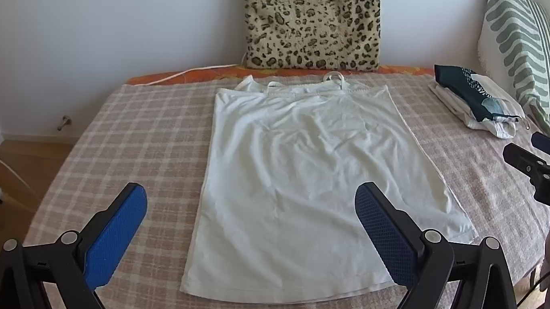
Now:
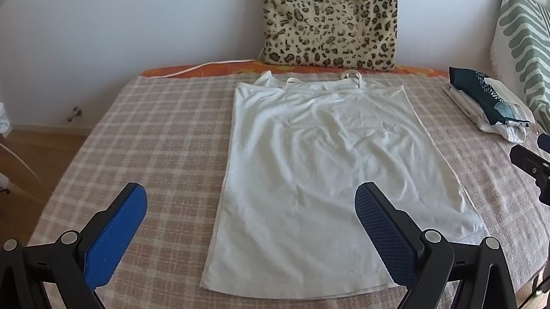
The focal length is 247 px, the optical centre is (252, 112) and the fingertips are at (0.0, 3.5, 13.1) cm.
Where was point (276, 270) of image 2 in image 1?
[255, 274]
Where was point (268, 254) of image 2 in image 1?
[247, 259]
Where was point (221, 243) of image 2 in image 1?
[200, 249]
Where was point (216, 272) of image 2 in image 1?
[196, 277]
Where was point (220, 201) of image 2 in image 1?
[198, 207]
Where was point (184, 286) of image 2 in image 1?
[165, 290]
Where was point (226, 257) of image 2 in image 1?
[205, 262]
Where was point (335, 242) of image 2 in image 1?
[316, 245]
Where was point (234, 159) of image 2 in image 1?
[214, 165]
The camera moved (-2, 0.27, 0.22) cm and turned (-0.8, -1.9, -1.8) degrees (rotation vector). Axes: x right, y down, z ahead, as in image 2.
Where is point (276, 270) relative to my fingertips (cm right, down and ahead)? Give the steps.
Same point in image 1: (255, 274)
Lens distortion: too large to triangulate
Depth ≈ 21.6 cm
Right of the camera ≈ 2.5 cm
Down from the camera ≈ 16.2 cm
From the fingertips = (right, down, depth) - fingertips = (2.5, 16.2, 21.6) - (0.0, 3.5, 13.1) = (2.5, 12.7, 8.5) cm
Would closing now pinch that exact spot? no
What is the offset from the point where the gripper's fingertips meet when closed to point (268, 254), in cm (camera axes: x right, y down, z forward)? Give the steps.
Same point in image 1: (247, 259)
Lens distortion: too large to triangulate
Depth ≈ 23.1 cm
Right of the camera ≈ 1.7 cm
Down from the camera ≈ 15.1 cm
From the fingertips = (right, down, depth) - fingertips = (1.7, 15.1, 23.1) - (0.0, 3.5, 13.1) = (1.7, 11.6, 10.0) cm
Would closing now pinch that exact spot? no
